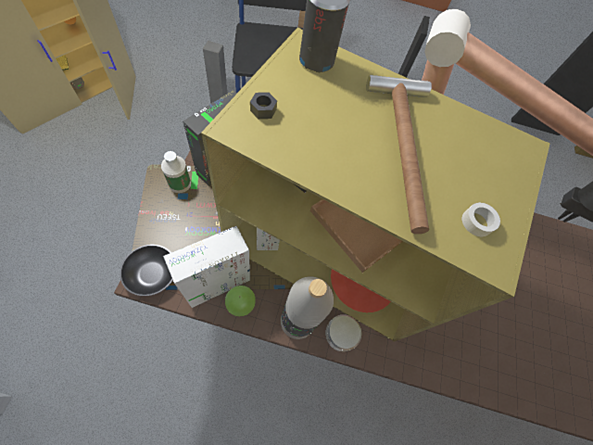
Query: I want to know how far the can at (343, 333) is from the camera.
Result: The camera is separated from the can at (343, 333) by 846 mm.
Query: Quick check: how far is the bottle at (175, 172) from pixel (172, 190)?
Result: The distance from the bottle at (175, 172) to pixel (172, 190) is 93 mm.
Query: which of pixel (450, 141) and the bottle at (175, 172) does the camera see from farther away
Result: Depth comparison of pixel (450, 141) and the bottle at (175, 172): the farther is the bottle at (175, 172).
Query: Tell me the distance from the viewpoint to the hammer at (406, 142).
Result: Judging by eye, the hammer at (406, 142) is 548 mm from the camera.
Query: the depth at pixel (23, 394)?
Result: The distance between the lens and pixel (23, 394) is 1472 mm.
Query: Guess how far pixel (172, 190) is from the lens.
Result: The distance from the camera to pixel (172, 190) is 997 mm.
